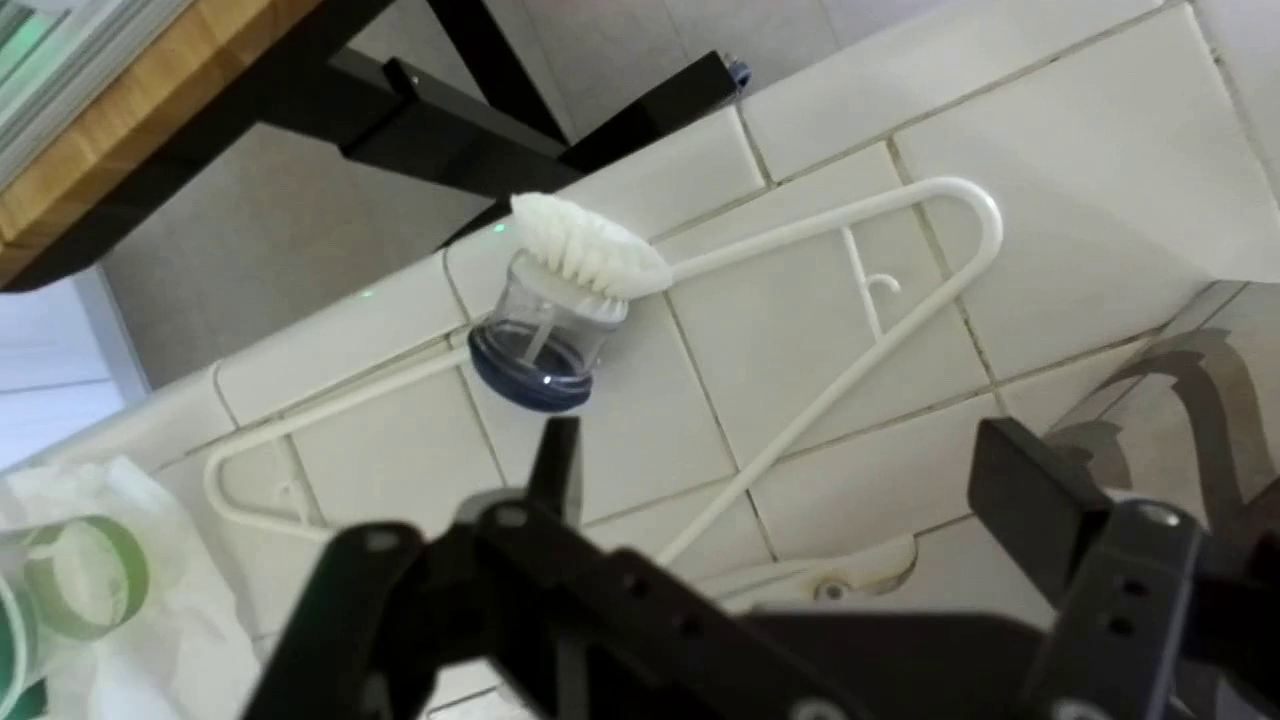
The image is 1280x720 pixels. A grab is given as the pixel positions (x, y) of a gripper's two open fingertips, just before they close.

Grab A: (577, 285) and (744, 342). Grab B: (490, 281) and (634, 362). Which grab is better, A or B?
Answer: B

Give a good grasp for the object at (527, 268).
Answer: [[498, 273], [641, 347]]

